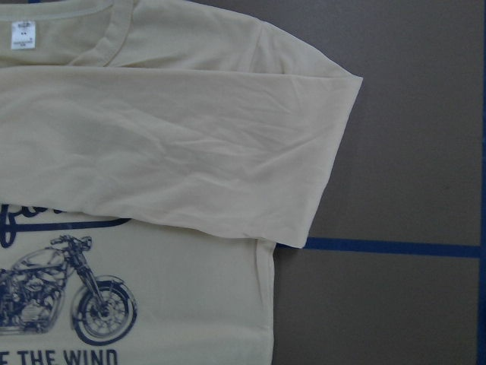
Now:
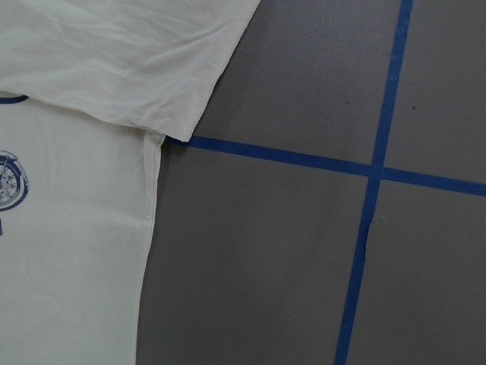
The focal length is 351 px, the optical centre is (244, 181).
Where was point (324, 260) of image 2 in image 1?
[449, 347]
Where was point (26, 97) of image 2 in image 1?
[131, 219]
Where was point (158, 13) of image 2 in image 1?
[256, 122]
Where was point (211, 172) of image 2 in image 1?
[326, 272]
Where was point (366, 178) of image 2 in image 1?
[477, 259]
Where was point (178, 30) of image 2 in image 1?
[278, 137]
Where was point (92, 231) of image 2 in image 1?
[212, 349]
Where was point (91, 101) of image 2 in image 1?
[201, 216]
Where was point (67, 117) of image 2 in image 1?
[177, 234]
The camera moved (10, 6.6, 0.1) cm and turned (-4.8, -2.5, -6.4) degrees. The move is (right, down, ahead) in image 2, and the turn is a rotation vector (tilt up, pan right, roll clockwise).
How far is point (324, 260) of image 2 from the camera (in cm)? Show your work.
Same point in image 1: (449, 347)
Lens distortion: small
With the camera's turn undone = (449, 347) rotated by (4.8, 2.5, 6.4) degrees = (444, 338)
Disparity in x = 444 − 324 = 120 px
Pixels from centre = 444 − 244 = 200 px
Depth = (focal length × move right − pixels from centre × move ahead) / disparity = (351 × 10 − 200 × 0.1) / 120 = (3510 − 20) / 120 = 3490 / 120 = 29.1 cm
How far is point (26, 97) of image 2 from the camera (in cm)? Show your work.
Same point in image 1: (131, 219)
Lens distortion: small
With the camera's turn undone = (131, 219) rotated by (4.8, 2.5, 6.4) degrees = (146, 177)
Disparity in x = 146 − 26 = 120 px
Pixels from centre = 146 − 244 = -98 px
Depth = (focal length × move right − pixels from centre × move ahead) / disparity = (351 × 10 − (-98) × 0.1) / 120 = (3510 − (-9.8)) / 120 = 3519.8 / 120 = 29.3 cm
